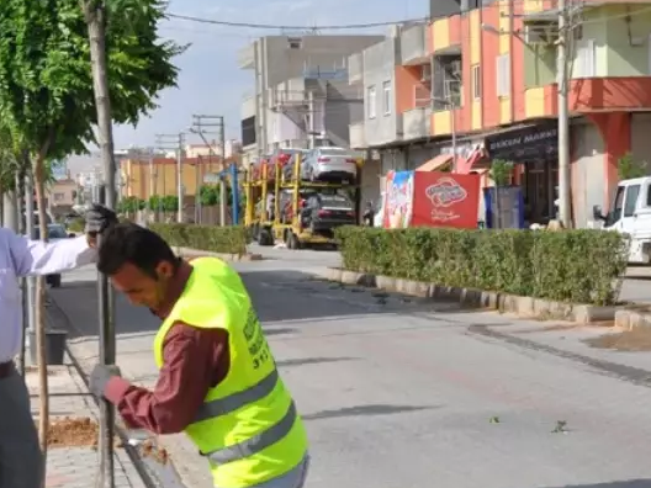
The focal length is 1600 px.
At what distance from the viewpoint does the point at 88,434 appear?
12.5 meters

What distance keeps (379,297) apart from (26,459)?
23.4m

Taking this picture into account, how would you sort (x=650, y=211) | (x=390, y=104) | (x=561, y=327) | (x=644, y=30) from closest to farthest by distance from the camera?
(x=561, y=327), (x=650, y=211), (x=644, y=30), (x=390, y=104)

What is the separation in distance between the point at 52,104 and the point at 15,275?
7.40 metres

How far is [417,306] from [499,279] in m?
1.95

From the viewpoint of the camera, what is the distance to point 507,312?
80.3 feet

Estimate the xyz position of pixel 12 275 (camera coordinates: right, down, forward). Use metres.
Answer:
(-1.26, 0.13, 6.50)

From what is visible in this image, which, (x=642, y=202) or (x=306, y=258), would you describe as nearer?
(x=642, y=202)

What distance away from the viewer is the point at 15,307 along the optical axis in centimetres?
651

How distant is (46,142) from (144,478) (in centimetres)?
514

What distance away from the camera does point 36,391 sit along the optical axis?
50.1 ft

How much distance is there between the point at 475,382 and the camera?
1566cm

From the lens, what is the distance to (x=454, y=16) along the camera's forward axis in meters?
61.1

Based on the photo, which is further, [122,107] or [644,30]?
[644,30]

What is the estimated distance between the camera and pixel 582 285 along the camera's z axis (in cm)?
2235

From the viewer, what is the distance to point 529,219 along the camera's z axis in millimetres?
55812

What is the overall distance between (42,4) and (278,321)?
11.9 m

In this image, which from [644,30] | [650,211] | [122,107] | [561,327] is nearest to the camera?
[122,107]

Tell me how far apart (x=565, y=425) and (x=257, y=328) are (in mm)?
7933

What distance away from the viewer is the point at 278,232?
66.5 meters

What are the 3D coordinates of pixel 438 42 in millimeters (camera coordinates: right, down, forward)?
(4425, -7873, 63014)

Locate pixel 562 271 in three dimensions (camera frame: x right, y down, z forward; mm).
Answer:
(3421, 398, 22964)

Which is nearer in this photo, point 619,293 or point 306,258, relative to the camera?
point 619,293
